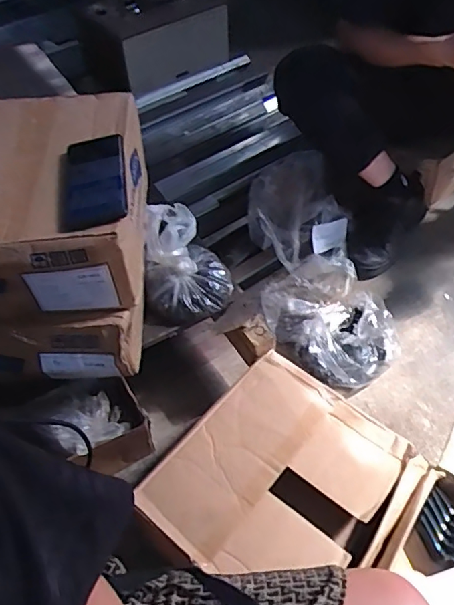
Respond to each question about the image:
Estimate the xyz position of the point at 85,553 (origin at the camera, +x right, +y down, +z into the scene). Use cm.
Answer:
(-9.6, 17.1, 34.4)

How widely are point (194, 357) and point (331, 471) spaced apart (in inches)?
14.29

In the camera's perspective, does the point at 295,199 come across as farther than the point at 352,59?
Yes

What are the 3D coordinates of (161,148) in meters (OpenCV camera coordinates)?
(-0.165, -0.389, 1.286)

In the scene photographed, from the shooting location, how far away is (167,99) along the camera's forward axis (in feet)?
4.648

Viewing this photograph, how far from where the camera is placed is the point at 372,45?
919 millimetres

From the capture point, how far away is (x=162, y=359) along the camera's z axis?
0.967 meters

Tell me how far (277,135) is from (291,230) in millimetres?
337

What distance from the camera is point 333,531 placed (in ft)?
2.211

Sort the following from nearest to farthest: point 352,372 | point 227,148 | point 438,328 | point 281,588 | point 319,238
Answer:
point 281,588 → point 352,372 → point 438,328 → point 319,238 → point 227,148

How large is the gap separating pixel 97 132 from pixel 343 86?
53.0 cm

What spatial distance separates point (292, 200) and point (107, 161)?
568 millimetres

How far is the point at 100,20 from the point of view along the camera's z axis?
1416mm

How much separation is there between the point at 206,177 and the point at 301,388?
61.9cm

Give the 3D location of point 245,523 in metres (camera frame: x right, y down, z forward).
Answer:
(0.024, 0.289, 0.661)

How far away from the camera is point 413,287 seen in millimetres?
1074

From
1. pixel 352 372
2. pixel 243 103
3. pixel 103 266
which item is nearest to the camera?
pixel 103 266

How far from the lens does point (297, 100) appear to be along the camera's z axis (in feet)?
3.314

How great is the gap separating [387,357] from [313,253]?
11.75 inches

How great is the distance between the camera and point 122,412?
827mm

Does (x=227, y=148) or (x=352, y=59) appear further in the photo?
(x=227, y=148)

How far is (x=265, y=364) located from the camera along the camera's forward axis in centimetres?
81.4
